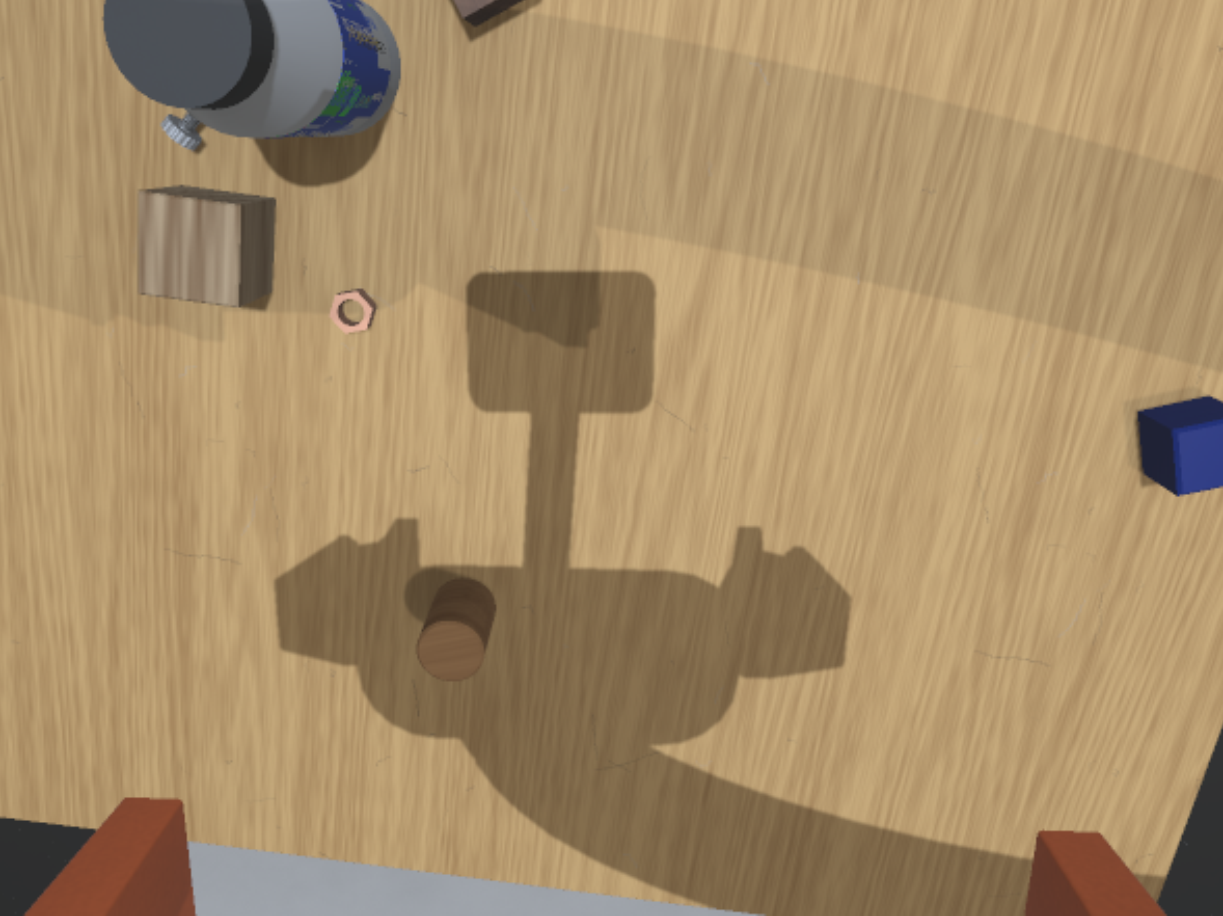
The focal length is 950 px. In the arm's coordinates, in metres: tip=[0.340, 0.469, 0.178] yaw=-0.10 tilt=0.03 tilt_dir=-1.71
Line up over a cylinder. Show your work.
Cylinder: pixel (457, 630)
Going straight down, the gripper lands at: (611, 402)
Gap right in the picture: about -0.049 m
Gap up in the picture: about -0.070 m
Picture right, in the arm's axes = (cos(yaw), sin(yaw)) = (cos(-0.10), sin(-0.10)) = (0.995, -0.100)
Picture up, in the arm's axes = (-sin(yaw), cos(yaw)) = (0.100, 0.995)
Move = gap right * picture right + gap up * picture up = -0.049 * (0.995, -0.100) + (-0.070) * (0.100, 0.995) = (-0.056, -0.065) m
Target = tip + move = (0.340, 0.469) + (-0.056, -0.065) = (0.284, 0.404) m
Distance to move = sqrt((-0.056)^2 + (-0.065)^2) = 0.086 m
Already lined up (within 0.02 m)? 0.086 >= 0.02, so no
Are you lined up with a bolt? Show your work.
Bolt: pixel (181, 129)
Going straight down, the gripper lands at: (611, 402)
Gap right in the picture: about -0.134 m
Gap up in the picture: about 0.087 m
Picture right, in the arm's axes = (cos(yaw), sin(yaw)) = (cos(-0.10), sin(-0.10)) = (0.995, -0.100)
Picture up, in the arm's axes = (-sin(yaw), cos(yaw)) = (0.100, 0.995)
Move = gap right * picture right + gap up * picture up = -0.134 * (0.995, -0.100) + 0.087 * (0.100, 0.995) = (-0.125, 0.100) m
Target = tip + move = (0.340, 0.469) + (-0.125, 0.100) = (0.215, 0.569) m
Distance to move = sqrt((-0.125)^2 + 0.100^2) = 0.160 m
Lined up (within 0.02 m)? 0.160 >= 0.02, so no
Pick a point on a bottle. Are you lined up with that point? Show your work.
Bottle: pixel (250, 44)
Going straight down, the gripper lands at: (611, 402)
Gap right in the picture: about -0.074 m
Gap up in the picture: about 0.104 m
Picture right, in the arm's axes = (cos(yaw), sin(yaw)) = (cos(-0.10), sin(-0.10)) = (0.995, -0.100)
Picture up, in the arm's axes = (-sin(yaw), cos(yaw)) = (0.100, 0.995)
Move = gap right * picture right + gap up * picture up = -0.074 * (0.995, -0.100) + 0.104 * (0.100, 0.995) = (-0.063, 0.111) m
Target = tip + move = (0.340, 0.469) + (-0.063, 0.111) = (0.277, 0.580) m
Distance to move = sqrt((-0.063)^2 + 0.111^2) = 0.128 m
Lined up (within 0.02 m)? 0.128 >= 0.02, so no
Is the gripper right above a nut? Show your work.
Nut: pixel (343, 318)
Going straight down, the gripper lands at: (611, 402)
Gap right in the picture: about -0.089 m
Gap up in the picture: about 0.028 m
Picture right, in the arm's axes = (cos(yaw), sin(yaw)) = (cos(-0.10), sin(-0.10)) = (0.995, -0.100)
Picture up, in the arm's axes = (-sin(yaw), cos(yaw)) = (0.100, 0.995)
Move = gap right * picture right + gap up * picture up = -0.089 * (0.995, -0.100) + 0.028 * (0.100, 0.995) = (-0.086, 0.037) m
Target = tip + move = (0.340, 0.469) + (-0.086, 0.037) = (0.254, 0.506) m
Distance to move = sqrt((-0.086)^2 + 0.037^2) = 0.094 m
Lined up (within 0.02 m)? 0.094 >= 0.02, so no
